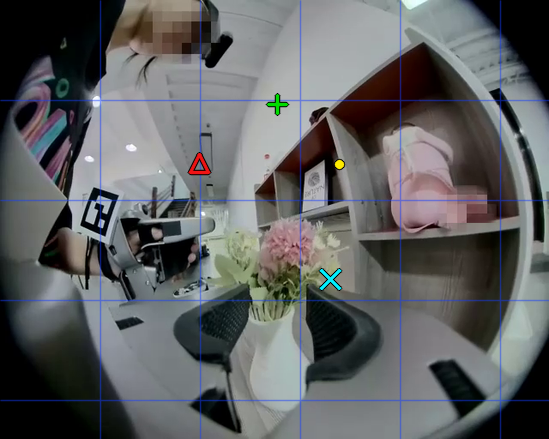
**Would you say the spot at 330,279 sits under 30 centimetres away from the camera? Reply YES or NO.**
NO

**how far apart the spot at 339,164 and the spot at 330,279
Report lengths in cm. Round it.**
41 centimetres

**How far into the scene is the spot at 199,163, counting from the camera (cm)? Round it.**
268 centimetres

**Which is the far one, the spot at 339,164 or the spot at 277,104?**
the spot at 277,104

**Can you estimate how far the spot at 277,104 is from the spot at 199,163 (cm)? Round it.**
271 centimetres

